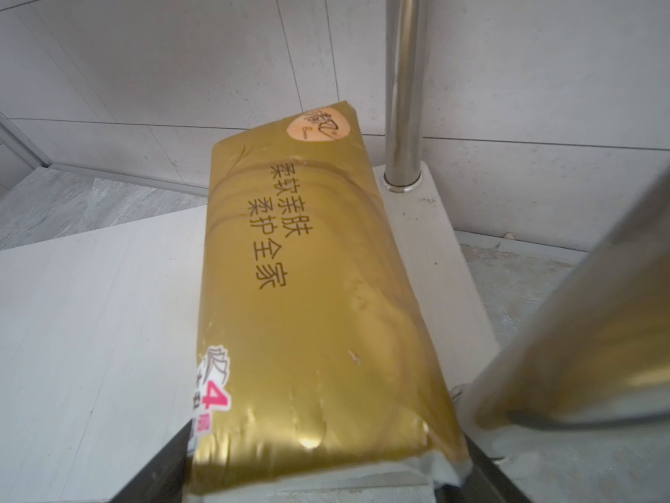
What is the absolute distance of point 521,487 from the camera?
0.525 feet

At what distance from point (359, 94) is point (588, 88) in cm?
14.3

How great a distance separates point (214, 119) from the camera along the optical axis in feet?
1.020

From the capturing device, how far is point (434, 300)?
16.5 cm

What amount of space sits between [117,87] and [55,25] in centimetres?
6.9

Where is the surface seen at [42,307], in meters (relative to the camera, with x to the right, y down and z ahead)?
(-0.245, 0.043, 0.219)

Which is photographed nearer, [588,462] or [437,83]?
[588,462]

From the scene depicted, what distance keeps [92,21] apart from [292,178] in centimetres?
33.7

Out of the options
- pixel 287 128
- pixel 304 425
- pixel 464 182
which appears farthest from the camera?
pixel 464 182

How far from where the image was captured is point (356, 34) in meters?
0.204

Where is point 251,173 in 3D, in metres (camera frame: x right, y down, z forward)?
(-0.035, -0.029, 0.115)

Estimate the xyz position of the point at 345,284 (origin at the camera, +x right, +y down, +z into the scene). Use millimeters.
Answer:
(3, 10, 84)

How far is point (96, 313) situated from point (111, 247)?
0.066 meters

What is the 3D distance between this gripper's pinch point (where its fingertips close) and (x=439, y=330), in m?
0.088

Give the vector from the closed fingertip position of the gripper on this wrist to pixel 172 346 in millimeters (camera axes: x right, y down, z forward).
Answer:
(-101, 2, 83)

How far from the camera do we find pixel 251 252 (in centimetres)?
9.2

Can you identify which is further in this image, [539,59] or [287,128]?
[539,59]

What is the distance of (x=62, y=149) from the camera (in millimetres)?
511

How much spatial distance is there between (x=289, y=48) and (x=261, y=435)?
0.250 meters

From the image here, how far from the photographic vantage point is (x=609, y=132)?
0.190 metres

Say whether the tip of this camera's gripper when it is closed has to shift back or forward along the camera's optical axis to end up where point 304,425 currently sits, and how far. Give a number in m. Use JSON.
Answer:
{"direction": "back", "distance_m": 0.029}

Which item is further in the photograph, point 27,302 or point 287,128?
point 27,302

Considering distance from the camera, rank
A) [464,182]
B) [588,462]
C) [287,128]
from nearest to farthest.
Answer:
1. [287,128]
2. [588,462]
3. [464,182]

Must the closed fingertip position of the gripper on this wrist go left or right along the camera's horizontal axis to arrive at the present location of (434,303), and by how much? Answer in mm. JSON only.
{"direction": "right", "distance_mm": 61}

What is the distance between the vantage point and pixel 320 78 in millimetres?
235

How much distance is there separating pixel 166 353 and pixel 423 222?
18.8 cm

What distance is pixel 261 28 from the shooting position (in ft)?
0.734
